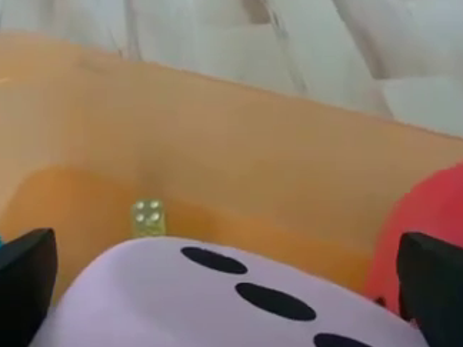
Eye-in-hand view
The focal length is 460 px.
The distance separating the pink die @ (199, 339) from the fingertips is 41 mm.
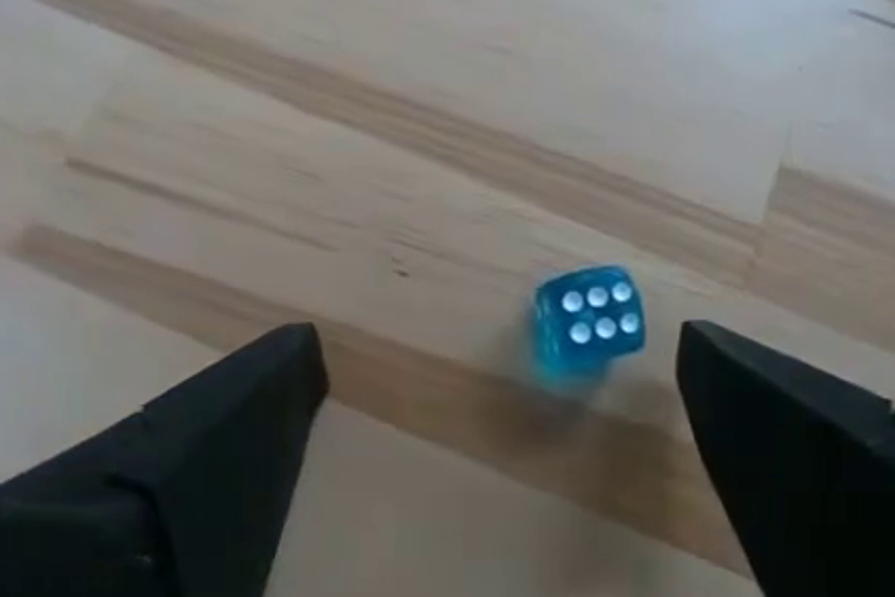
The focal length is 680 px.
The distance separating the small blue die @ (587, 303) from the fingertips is 19 mm.
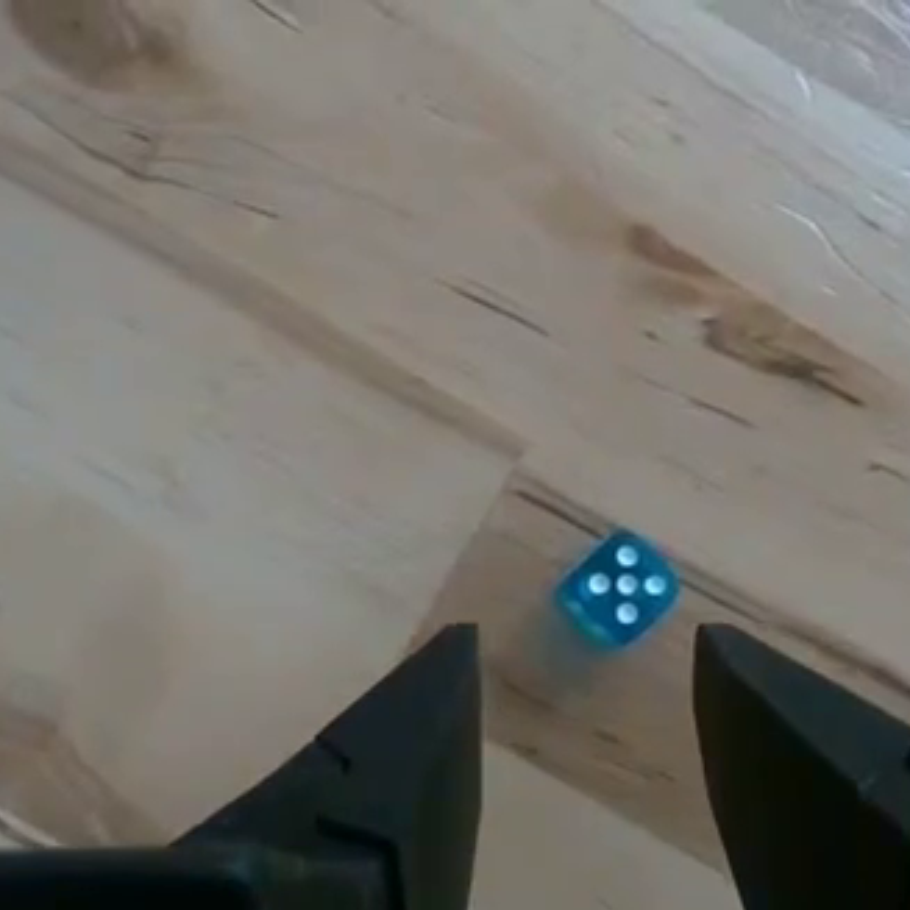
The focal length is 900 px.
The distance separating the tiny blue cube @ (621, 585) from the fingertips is 26 mm.
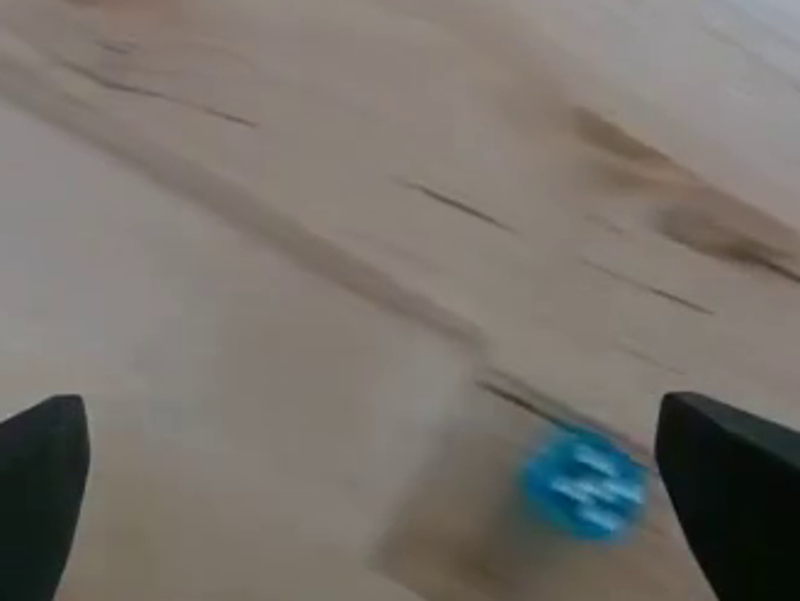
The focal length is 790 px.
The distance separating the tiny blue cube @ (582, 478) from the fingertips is 37 mm.
